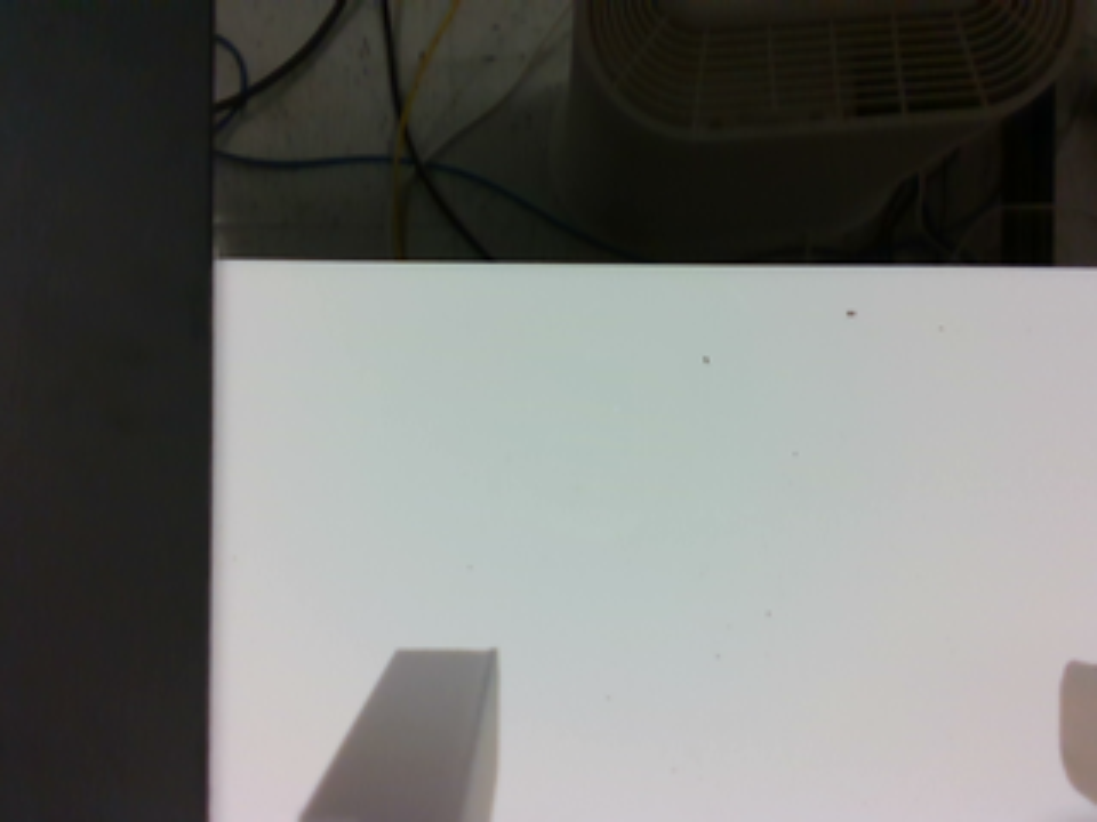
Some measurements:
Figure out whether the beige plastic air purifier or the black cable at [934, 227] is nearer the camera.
the beige plastic air purifier
